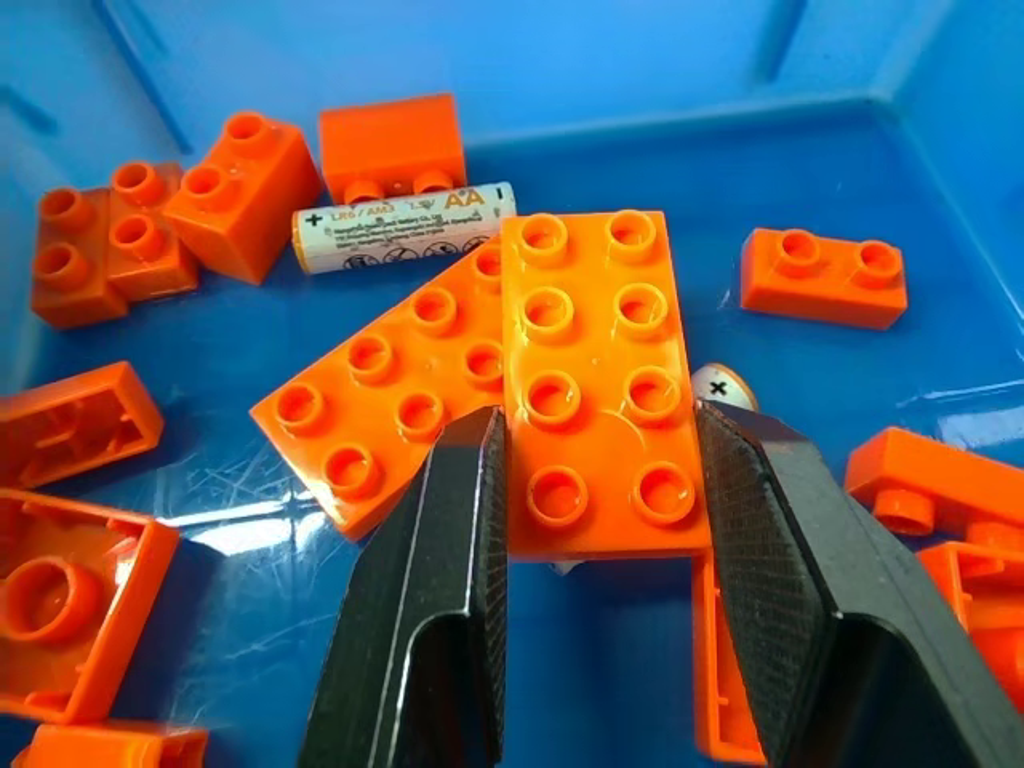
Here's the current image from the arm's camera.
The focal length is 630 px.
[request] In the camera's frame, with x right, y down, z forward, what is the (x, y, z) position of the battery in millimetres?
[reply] -12, -36, 140
